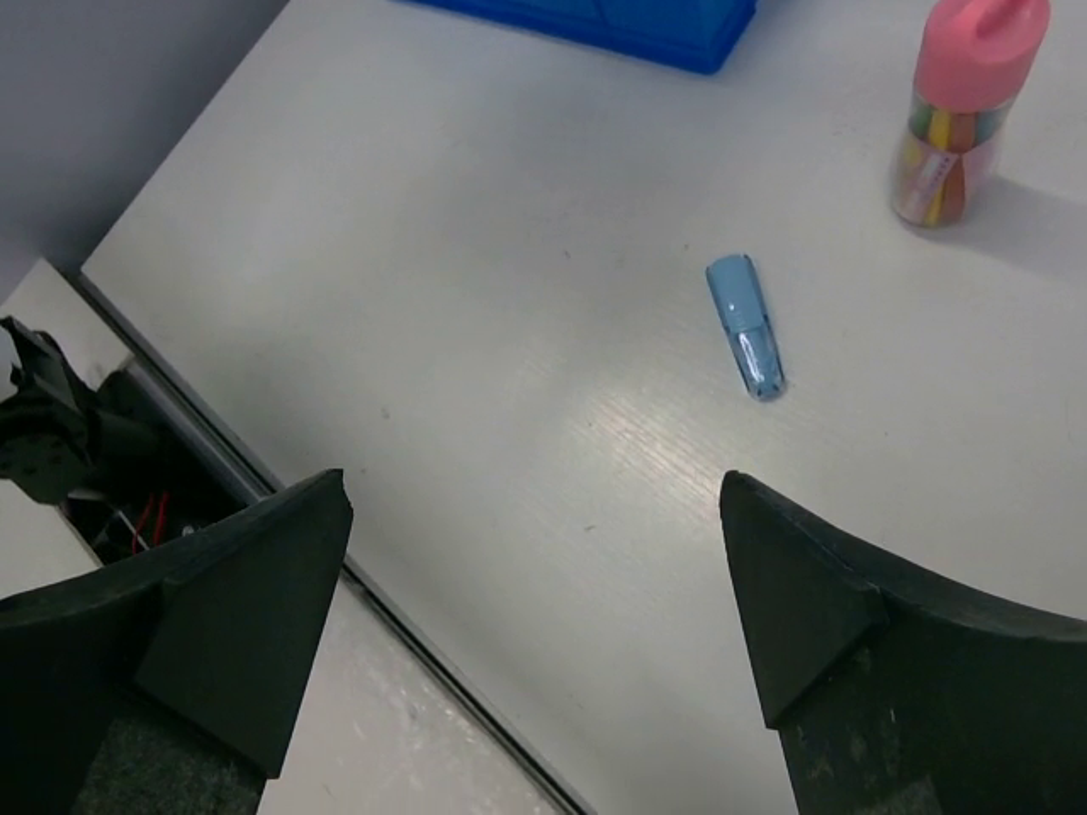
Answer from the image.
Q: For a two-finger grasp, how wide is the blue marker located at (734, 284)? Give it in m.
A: 0.023 meters
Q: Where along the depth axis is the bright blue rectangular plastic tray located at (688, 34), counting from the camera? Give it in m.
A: Depth: 0.414 meters.
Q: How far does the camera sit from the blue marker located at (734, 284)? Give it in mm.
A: Roughly 372 millimeters.
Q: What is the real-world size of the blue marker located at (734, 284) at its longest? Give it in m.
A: Roughly 0.084 meters at its longest.
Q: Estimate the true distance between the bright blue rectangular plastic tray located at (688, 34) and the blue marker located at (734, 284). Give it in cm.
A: About 17.0 centimeters apart.
